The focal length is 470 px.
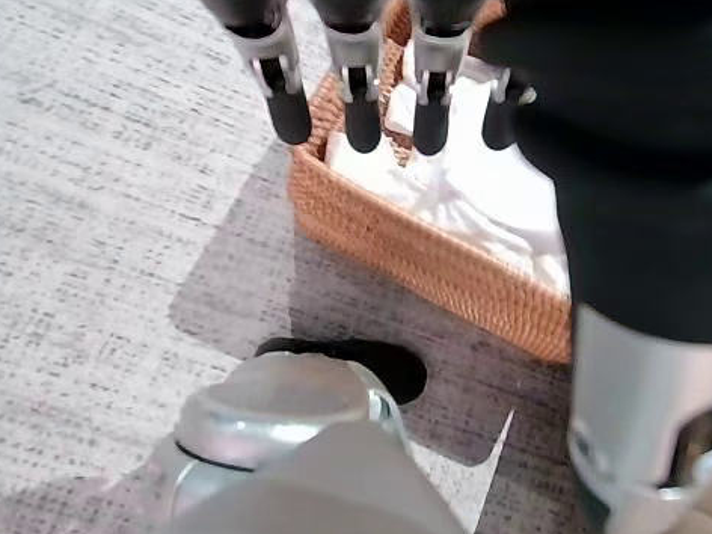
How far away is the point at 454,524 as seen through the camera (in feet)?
0.46

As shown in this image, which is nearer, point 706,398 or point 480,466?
point 706,398

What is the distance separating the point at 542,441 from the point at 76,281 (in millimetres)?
575

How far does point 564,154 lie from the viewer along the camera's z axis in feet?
0.22

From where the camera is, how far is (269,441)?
187 millimetres

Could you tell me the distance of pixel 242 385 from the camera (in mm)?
234

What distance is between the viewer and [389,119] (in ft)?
1.64

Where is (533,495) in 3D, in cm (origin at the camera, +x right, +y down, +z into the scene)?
(21.7, 28.0, 54.3)

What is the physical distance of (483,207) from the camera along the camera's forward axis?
1.313 feet

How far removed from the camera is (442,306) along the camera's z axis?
0.57 meters

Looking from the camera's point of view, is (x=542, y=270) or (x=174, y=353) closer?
(x=542, y=270)

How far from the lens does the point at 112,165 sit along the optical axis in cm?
60.2

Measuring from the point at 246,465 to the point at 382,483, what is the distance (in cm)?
6.5

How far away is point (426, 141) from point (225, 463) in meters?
0.15

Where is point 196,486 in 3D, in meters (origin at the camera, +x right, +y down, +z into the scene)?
(-0.060, 0.084, 0.184)

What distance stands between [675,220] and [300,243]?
551 millimetres

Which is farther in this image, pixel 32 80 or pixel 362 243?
pixel 32 80

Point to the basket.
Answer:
(418, 255)
